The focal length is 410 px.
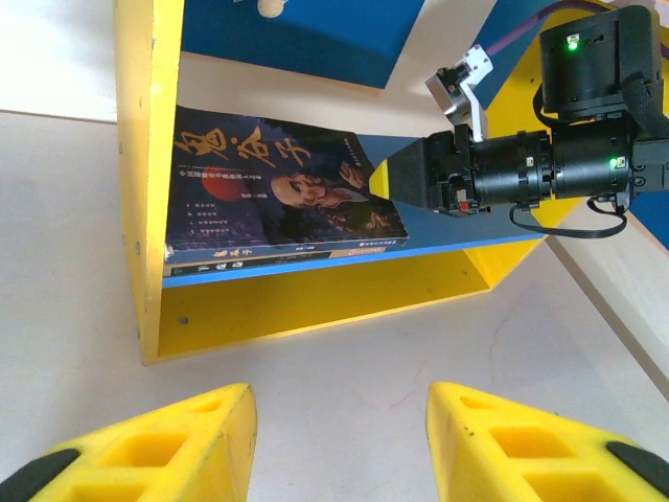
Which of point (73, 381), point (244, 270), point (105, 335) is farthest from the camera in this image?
point (105, 335)

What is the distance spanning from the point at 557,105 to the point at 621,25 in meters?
0.056

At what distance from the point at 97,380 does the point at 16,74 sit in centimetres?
42.7

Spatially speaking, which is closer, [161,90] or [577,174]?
[161,90]

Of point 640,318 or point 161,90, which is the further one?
point 640,318

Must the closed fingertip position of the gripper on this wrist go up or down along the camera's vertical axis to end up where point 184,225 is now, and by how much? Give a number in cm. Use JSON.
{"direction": "up", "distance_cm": 5.4}

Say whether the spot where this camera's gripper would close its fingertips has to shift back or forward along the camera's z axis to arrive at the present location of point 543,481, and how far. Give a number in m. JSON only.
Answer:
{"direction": "back", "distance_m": 0.036}

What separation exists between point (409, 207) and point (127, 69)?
0.310m

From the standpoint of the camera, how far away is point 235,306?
46.8 centimetres

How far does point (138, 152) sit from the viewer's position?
26.5cm

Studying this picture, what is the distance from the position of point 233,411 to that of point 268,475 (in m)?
0.350

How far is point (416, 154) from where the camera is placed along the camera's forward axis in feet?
1.108

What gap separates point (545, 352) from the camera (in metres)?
0.604

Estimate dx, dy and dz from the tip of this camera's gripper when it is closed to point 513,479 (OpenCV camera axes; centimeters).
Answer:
(2.3, -0.4, -3.8)

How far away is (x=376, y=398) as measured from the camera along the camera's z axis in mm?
464

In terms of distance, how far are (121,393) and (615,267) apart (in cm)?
82.3

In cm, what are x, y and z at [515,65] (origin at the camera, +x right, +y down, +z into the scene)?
(25.1, -25.7, 56.5)

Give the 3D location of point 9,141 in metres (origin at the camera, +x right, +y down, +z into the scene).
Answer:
(-0.420, -0.140, 0.526)

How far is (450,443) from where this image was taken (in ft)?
0.253

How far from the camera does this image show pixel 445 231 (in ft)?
1.540

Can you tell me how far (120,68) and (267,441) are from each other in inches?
13.78

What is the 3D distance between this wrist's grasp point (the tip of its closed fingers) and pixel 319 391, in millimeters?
372

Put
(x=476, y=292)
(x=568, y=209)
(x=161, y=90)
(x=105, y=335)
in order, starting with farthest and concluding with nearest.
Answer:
1. (x=476, y=292)
2. (x=568, y=209)
3. (x=105, y=335)
4. (x=161, y=90)

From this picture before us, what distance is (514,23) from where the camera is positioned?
686mm

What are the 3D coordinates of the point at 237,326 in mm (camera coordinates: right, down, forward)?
(-107, 84, 454)

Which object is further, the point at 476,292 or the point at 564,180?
the point at 476,292

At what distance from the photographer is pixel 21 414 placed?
0.344 m
